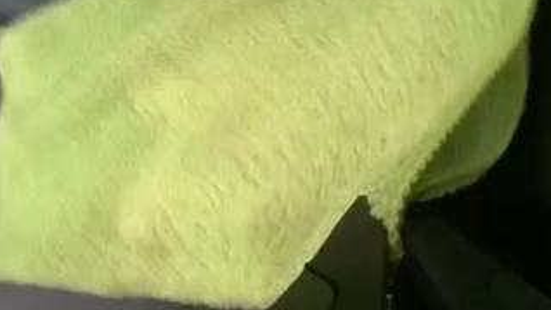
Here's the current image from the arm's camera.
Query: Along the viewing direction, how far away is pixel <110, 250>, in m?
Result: It's about 0.206 metres away.
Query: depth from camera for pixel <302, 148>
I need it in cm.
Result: Maybe 15.3 centimetres.
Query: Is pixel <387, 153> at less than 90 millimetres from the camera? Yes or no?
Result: no
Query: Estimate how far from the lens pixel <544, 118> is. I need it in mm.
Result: Approximately 114 millimetres.
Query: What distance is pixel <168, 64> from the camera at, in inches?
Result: That's 7.8 inches.
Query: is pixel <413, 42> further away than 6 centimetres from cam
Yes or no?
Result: yes
